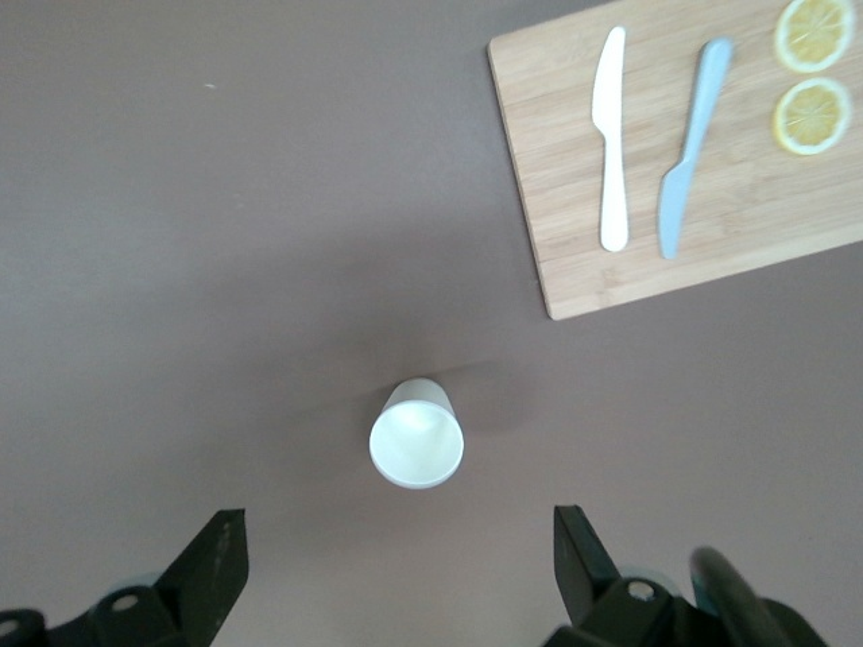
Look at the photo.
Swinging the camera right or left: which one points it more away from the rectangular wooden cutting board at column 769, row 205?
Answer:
left
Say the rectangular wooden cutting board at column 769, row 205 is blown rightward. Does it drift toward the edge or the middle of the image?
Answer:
the edge
